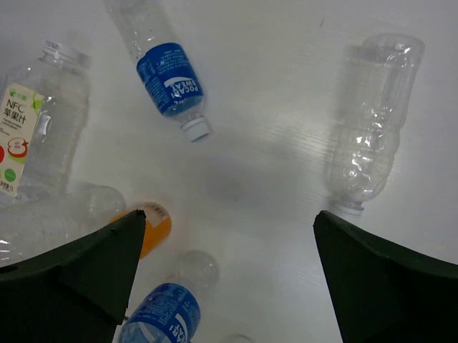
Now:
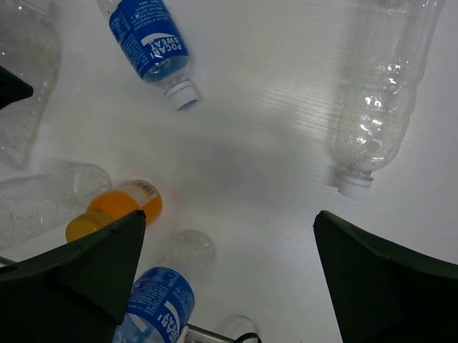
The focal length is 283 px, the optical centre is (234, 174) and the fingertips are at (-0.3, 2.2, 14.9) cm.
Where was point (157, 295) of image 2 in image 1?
[168, 308]
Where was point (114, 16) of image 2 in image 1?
[142, 61]
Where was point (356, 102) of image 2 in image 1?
[349, 141]
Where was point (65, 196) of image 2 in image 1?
[86, 215]
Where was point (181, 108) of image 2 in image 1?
[195, 140]
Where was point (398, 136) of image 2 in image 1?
[384, 172]
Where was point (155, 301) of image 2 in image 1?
[167, 312]
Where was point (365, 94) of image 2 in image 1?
[356, 135]
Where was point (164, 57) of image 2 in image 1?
[183, 97]
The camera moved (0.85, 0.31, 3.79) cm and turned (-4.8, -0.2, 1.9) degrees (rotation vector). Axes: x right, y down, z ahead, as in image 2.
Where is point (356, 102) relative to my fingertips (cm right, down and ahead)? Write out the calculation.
Same point in image 1: (349, 141)
Lens distortion: small
Without the rotation = (349, 141) rotated by (4.8, 0.2, -1.9) degrees = (350, 113)
Disparity in y = 113 − 102 = 11 px
Pixels from centre = 113 − 174 = -61 px
Depth = (focal length × move down − pixels from centre × move ahead) ÷ disparity = (283 × 0.31 − (-61) × 3.79) ÷ 11 = (87.73 − (-231.19)) ÷ 11 = 318.92 ÷ 11 = 29.0 cm
Right of the camera ≈ 12.7 cm
Down from the camera ≈ -7.5 cm
From the fingertips = (right, down, depth) − fingertips = (12.7, -7.5, 29.0) − (-0.3, 2.2, 14.9) = (13.0, -9.7, 14.1) cm
Between the fingers? no
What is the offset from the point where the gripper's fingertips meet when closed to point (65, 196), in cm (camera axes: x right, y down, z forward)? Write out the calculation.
Same point in image 1: (86, 215)
Lens distortion: small
Without the rotation = (86, 215) rotated by (4.8, 0.2, -1.9) degrees = (90, 196)
Disparity in x = 90 − 65 = 25 px
Pixels from centre = 90 − 234 = -144 px
Depth = (focal length × move right − pixels from centre × move ahead) ÷ disparity = (283 × 0.85 − (-144) × 3.79) ÷ 25 = (240.55 − (-545.76)) ÷ 25 = 786.31 ÷ 25 = 31.5 cm
Right of the camera ≈ -19.0 cm
Down from the camera ≈ 2.5 cm
From the fingertips = (right, down, depth) − fingertips = (-19.0, 2.5, 31.5) − (-0.3, 2.2, 14.9) = (-18.7, 0.3, 16.6) cm
Between the fingers? no
